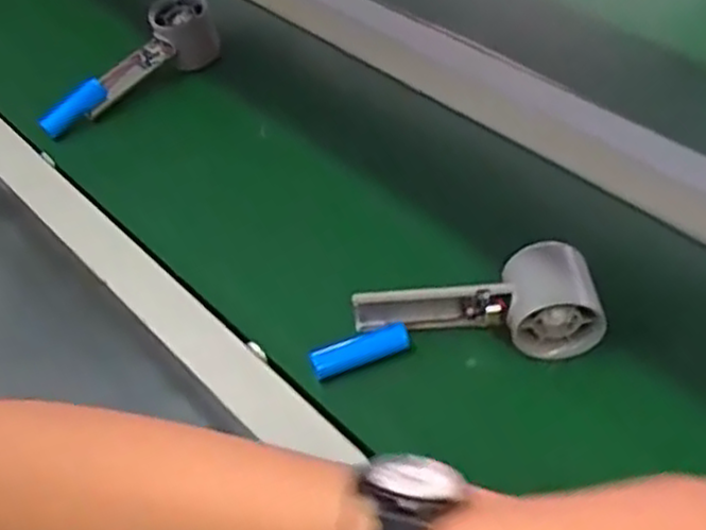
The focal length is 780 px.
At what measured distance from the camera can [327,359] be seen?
512mm

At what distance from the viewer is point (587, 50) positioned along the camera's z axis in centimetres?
143.8

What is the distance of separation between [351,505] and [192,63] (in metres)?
0.552

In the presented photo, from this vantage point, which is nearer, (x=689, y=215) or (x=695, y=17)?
(x=689, y=215)

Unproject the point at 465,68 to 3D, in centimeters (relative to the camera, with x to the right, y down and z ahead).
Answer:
(11.6, -20.3, 80.8)

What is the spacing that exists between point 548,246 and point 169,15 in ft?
1.359

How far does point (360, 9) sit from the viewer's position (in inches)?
32.33

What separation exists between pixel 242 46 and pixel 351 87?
0.521 ft

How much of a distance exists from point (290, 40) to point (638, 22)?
719 millimetres

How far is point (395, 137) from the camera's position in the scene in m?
1.060

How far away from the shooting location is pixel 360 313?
20.95 inches

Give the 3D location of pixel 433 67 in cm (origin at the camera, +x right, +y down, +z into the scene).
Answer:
(8.5, -20.8, 82.1)

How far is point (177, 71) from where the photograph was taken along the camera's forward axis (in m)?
0.733

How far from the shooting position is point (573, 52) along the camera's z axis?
56.72 inches

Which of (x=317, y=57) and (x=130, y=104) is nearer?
(x=130, y=104)

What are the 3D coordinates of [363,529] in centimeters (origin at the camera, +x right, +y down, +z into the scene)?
(0.4, 10.0, 29.8)

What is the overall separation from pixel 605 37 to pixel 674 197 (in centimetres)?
84.8

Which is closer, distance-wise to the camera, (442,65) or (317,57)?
(442,65)

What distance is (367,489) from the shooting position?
30.8cm

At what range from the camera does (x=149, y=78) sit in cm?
72.1

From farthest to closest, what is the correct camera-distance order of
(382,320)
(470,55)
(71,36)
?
(71,36) → (470,55) → (382,320)

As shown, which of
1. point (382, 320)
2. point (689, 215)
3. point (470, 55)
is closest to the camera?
point (382, 320)

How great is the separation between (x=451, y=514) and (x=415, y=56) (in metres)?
0.613
